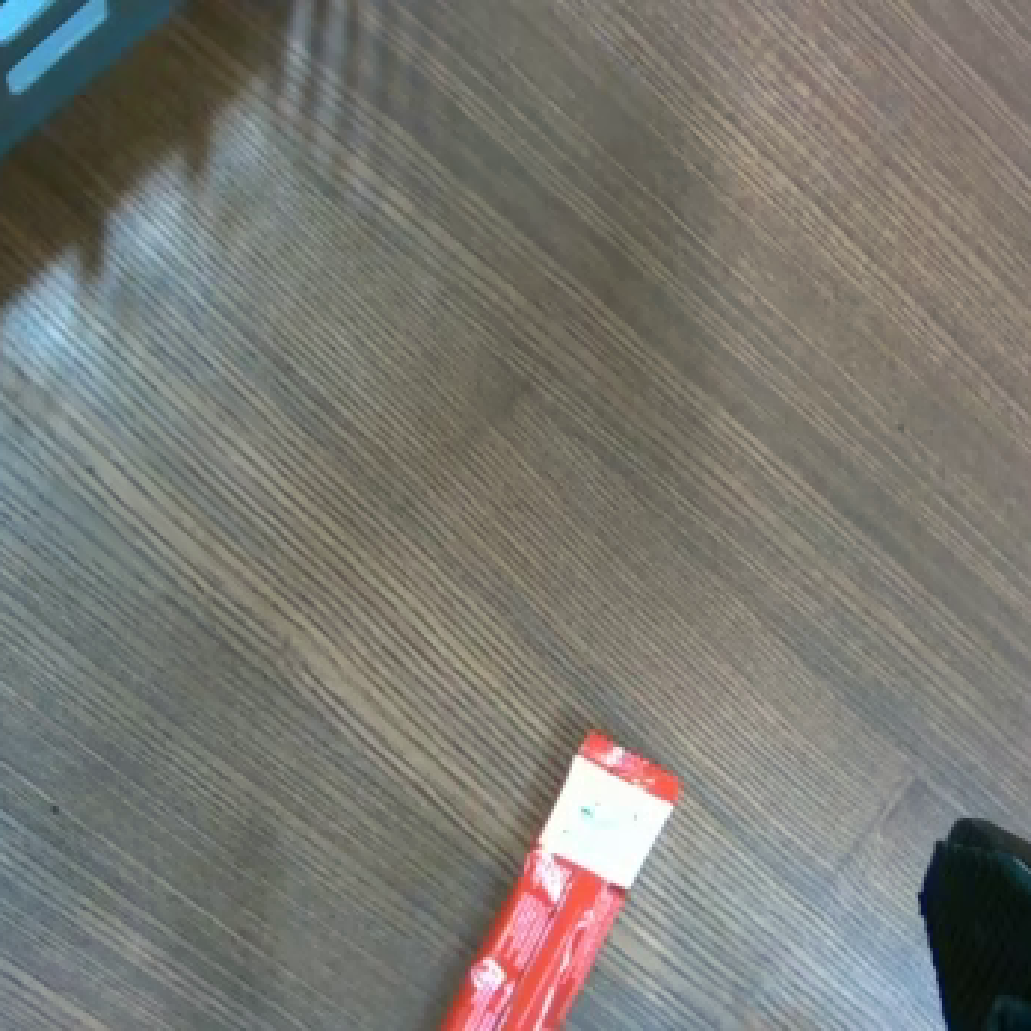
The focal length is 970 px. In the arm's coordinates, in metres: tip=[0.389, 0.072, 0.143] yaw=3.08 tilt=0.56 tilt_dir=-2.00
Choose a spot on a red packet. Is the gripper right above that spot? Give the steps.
Red packet: pixel (614, 804)
Spot straight below the gripper: (315, 702)
Offset right in the image ≈ 0.080 m
Offset up in the image ≈ -0.027 m
Image right, in the arm's axes = (cos(yaw), sin(yaw)) = (cos(3.08), sin(3.08)) = (-0.998, 0.062)
Image up, in the arm's axes = (-sin(yaw), cos(yaw)) = (-0.062, -0.998)
Move = offset right × image right + offset up × image up = 0.080 × (-0.998, 0.062) + (-0.027) × (-0.062, -0.998) = (-0.078, 0.032) m
Target = tip + move = (0.389, 0.072) + (-0.078, 0.032) = (0.311, 0.104) m
Distance to move = √((-0.078)² + 0.032²) = 0.084 m
Lined up (within 0.02 m)? 0.084 ≥ 0.02, so no
